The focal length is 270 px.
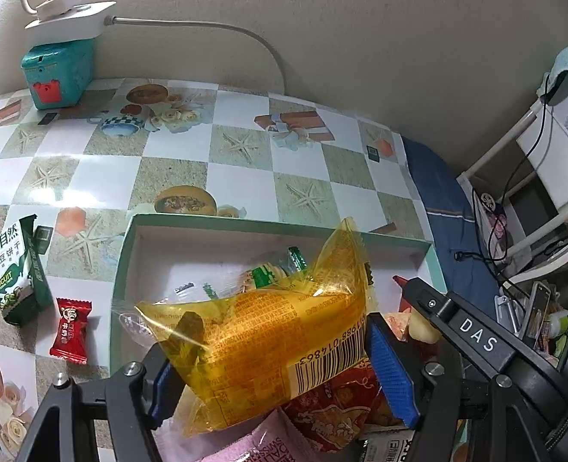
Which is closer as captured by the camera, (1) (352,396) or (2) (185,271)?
(1) (352,396)

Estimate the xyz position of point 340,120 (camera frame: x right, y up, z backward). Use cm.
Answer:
(8.0, 15.7, -34.7)

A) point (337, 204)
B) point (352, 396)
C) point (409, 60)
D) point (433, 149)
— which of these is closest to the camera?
point (352, 396)

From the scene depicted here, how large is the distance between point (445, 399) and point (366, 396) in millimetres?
106

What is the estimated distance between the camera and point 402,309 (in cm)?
23.2

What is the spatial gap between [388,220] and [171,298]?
0.811 ft

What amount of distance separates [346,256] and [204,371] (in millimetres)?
77

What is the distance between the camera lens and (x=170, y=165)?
0.748ft

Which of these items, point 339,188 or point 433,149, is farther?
point 433,149

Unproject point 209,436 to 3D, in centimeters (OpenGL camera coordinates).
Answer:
(-4.9, -13.5, -13.1)

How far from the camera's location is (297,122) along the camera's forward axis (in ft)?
1.044

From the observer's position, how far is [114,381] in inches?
2.40

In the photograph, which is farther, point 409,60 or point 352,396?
point 409,60

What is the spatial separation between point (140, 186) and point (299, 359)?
19.7 cm

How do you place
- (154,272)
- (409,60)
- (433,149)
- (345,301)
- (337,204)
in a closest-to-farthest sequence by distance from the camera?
(345,301)
(154,272)
(337,204)
(409,60)
(433,149)

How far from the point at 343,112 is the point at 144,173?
0.284 m

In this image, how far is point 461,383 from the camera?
0.060m

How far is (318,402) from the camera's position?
128 mm

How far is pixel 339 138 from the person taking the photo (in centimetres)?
33.5

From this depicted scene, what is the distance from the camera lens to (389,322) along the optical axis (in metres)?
0.183

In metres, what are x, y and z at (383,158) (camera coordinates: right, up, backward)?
(0.145, 0.107, -0.355)

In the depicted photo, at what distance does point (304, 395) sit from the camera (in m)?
0.128

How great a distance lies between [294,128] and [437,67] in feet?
0.886
